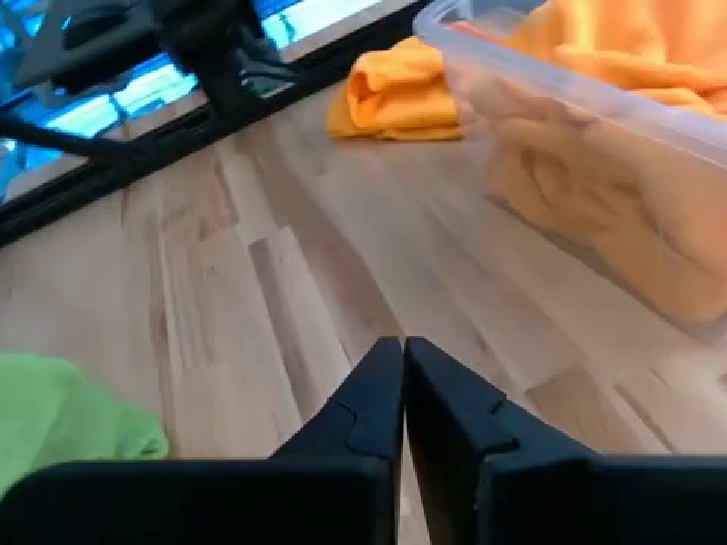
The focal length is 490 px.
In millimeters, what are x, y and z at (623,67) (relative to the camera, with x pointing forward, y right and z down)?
(252, 134, -106)

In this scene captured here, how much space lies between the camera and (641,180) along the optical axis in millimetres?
242

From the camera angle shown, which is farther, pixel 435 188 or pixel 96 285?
pixel 96 285

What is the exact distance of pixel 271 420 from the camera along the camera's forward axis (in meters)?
0.33

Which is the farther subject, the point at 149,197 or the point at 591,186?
the point at 149,197

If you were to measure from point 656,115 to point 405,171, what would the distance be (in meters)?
0.28

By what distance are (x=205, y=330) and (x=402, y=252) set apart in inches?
6.86

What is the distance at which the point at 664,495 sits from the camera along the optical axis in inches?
1.37

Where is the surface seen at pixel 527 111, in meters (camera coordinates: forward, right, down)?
(0.288, 0.097, -0.095)

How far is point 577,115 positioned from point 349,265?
0.21 meters

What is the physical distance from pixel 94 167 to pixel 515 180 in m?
0.53

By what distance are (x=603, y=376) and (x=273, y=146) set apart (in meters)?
0.43

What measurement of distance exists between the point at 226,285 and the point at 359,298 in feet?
0.43

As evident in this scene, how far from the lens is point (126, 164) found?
600 millimetres

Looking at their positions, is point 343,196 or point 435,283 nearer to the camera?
point 435,283

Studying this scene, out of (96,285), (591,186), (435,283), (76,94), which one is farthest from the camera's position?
(76,94)

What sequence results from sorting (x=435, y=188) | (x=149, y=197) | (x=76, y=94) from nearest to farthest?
1. (x=435, y=188)
2. (x=149, y=197)
3. (x=76, y=94)

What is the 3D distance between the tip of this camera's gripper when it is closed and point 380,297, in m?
0.26

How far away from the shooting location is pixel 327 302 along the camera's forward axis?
1.262 ft

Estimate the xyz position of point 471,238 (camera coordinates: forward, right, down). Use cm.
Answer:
(38.4, 8.5, -2.7)

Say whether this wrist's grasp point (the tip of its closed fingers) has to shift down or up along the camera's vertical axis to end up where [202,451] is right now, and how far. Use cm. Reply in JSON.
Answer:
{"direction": "down", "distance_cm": 10.2}

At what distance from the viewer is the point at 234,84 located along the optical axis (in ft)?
1.95

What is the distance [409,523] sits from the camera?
26.3 cm

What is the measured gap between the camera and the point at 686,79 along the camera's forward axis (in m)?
0.24

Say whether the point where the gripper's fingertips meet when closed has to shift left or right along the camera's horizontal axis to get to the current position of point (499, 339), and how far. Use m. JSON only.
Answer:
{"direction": "right", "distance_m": 0.078}

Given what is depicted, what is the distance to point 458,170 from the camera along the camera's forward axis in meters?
0.44

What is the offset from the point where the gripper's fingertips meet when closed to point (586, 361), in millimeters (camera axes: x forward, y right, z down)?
(183, 123, 34)
